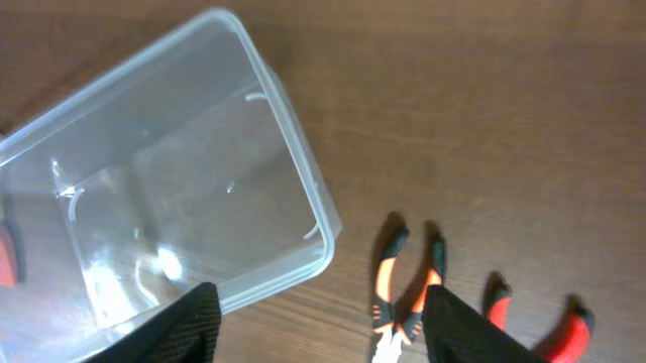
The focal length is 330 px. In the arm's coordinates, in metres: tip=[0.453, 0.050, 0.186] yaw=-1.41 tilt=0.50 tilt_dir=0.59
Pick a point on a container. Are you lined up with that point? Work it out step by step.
Container: pixel (165, 193)
Where the gripper would land: (371, 226)
Gap right in the picture ≈ -0.211 m
Gap up in the picture ≈ 0.027 m
Picture right, in the arm's axes = (cos(yaw), sin(yaw)) = (cos(-1.41), sin(-1.41)) = (0.160, -0.987)
Picture up, in the arm's axes = (-sin(yaw), cos(yaw)) = (0.987, 0.160)
Move = gap right * picture right + gap up * picture up = -0.211 * (0.160, -0.987) + 0.027 * (0.987, 0.160) = (-0.007, 0.213) m
Goal = tip + move = (0.453, 0.050) + (-0.007, 0.213) = (0.446, 0.263) m
Distance to move = sqrt((-0.007)^2 + 0.213^2) = 0.213 m
Lined up (within 0.02 m)? 0.213 >= 0.02, so no
